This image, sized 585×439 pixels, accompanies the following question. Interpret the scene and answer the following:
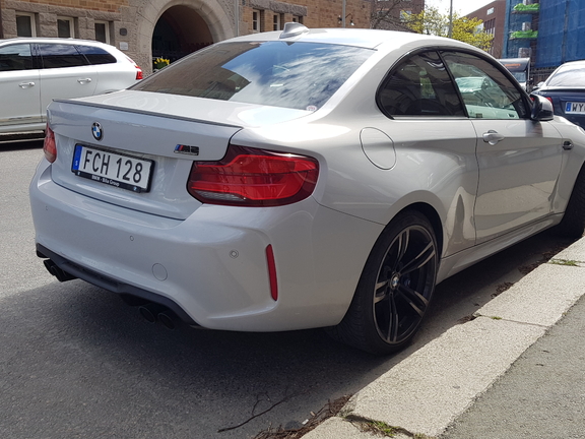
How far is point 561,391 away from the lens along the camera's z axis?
2864 mm

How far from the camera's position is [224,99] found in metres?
3.32

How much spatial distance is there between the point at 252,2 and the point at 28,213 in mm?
23372

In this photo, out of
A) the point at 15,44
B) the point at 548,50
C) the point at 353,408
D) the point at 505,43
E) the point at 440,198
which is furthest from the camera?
the point at 505,43

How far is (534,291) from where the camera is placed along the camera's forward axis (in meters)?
4.16

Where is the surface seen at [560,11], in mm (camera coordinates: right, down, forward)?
(21724, -16860, 57351)

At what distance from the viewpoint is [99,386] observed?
3.00 m

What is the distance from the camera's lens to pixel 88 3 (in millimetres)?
21402

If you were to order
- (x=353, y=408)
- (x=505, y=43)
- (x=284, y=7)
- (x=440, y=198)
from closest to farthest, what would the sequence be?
(x=353, y=408) → (x=440, y=198) → (x=284, y=7) → (x=505, y=43)

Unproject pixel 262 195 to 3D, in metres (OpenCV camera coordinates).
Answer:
(-0.11, -0.09, 2.72)

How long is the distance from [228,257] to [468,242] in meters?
1.71

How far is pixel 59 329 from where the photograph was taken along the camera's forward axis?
3584 mm

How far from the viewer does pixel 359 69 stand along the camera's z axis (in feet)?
11.1

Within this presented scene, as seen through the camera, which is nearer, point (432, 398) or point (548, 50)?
point (432, 398)

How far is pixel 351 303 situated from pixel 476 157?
1.28 meters

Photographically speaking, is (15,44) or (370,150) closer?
(370,150)

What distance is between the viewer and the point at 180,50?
29773mm

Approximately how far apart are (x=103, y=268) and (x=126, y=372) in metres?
0.47

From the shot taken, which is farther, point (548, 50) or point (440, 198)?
point (548, 50)

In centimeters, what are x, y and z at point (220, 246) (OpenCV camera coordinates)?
(-27, 10, 272)

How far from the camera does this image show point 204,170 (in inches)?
110

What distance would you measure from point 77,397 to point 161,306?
19.5 inches

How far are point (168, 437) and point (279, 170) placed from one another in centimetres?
108
